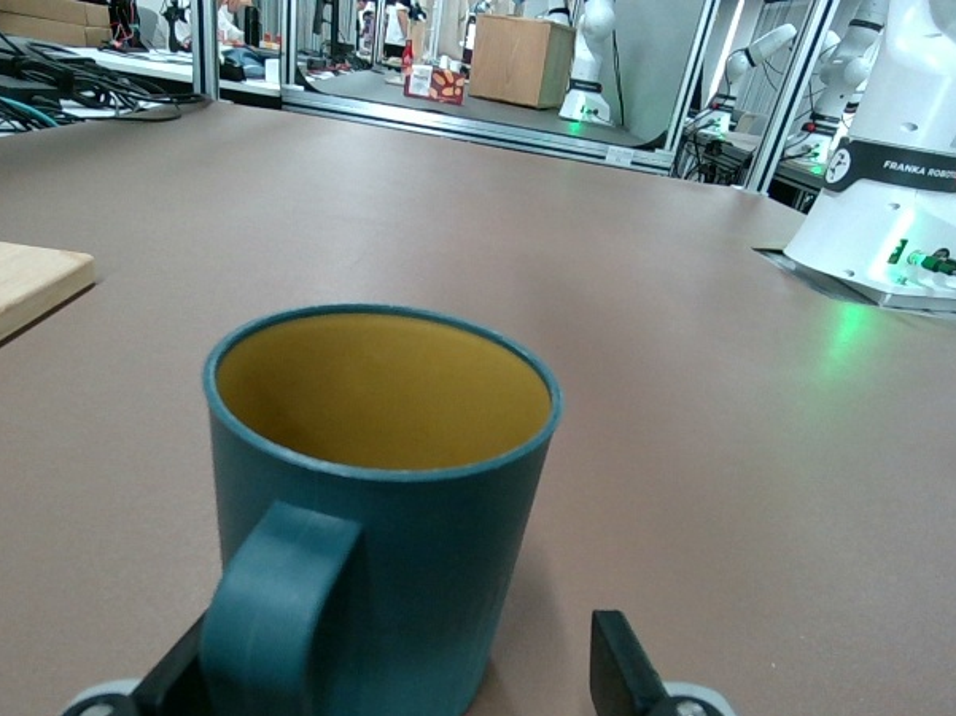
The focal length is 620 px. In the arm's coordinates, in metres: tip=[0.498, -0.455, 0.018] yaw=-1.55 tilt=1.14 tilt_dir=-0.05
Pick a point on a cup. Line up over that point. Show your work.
Cup: pixel (382, 430)
Where the gripper would land: (407, 687)
Offset right in the image ~ -0.017 m
Offset up in the image ~ 0.046 m
Image right, in the arm's axes = (cos(yaw), sin(yaw)) = (cos(-1.55), sin(-1.55)) = (0.021, -1.000)
Image up, in the arm's axes = (-sin(yaw), cos(yaw)) = (1.000, 0.021)
Move = offset right * image right + offset up * image up = -0.017 * (0.021, -1.000) + 0.046 * (1.000, 0.021) = (0.046, 0.018) m
New position = tip + move = (0.498, -0.455) + (0.046, 0.018) = (0.544, -0.437) m
Distance to move = sqrt(0.046**2 + 0.018**2) = 0.049 m
Lined up before moving (within 0.02 m)? 0.049 >= 0.02, so no
